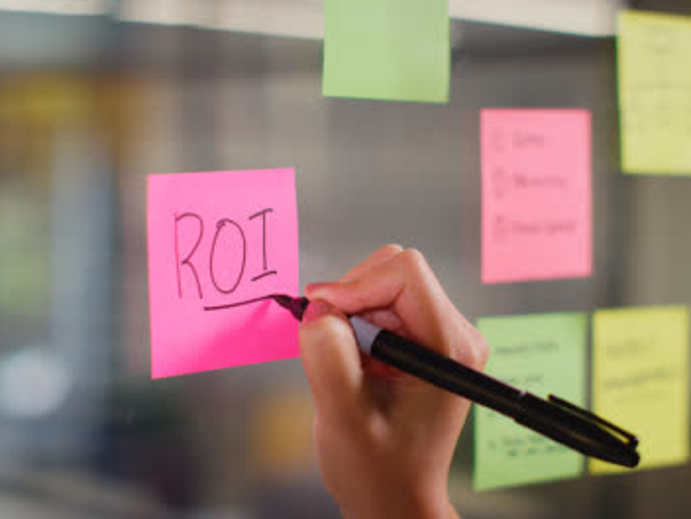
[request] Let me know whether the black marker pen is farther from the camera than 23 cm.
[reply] yes
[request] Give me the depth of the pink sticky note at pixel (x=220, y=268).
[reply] 36.4 cm
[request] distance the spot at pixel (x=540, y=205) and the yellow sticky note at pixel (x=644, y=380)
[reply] 10.5 cm
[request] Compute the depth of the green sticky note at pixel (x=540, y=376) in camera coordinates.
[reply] 44.1 cm
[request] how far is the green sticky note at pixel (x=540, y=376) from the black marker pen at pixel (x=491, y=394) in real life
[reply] 10.3 cm
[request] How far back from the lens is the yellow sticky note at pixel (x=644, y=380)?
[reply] 46.8 cm
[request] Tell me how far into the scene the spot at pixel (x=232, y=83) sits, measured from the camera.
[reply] 37.5 cm
